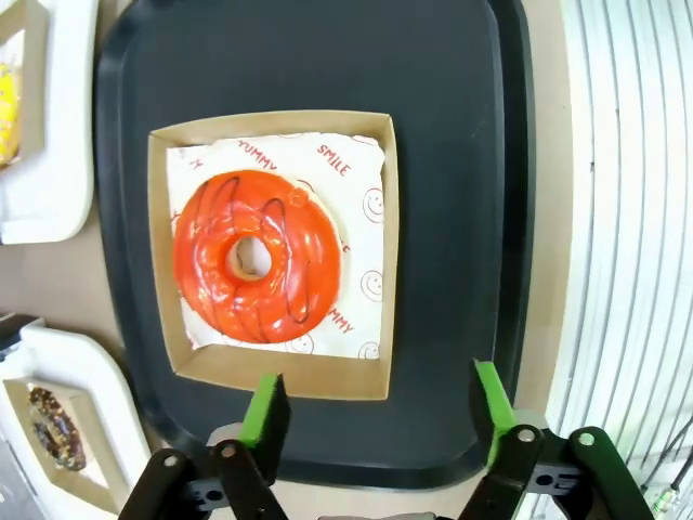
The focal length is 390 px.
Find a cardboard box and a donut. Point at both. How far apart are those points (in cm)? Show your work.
Cardboard box: at (311, 376), depth: about 22.0 cm
Donut: at (273, 308), depth: about 19.3 cm
Offset across the image: about 4.6 cm
Depth offset = 22.0 - 19.3 = 2.7 cm
Total distance = sqrt(offset across the image^2 + depth offset^2) = sqrt(4.6^2 + 2.7^2) = 5.3 cm
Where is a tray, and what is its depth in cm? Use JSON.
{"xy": [441, 65], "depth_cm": 18.8}
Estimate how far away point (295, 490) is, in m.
0.271
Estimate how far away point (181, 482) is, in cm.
9.0
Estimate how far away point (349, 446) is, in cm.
25.2
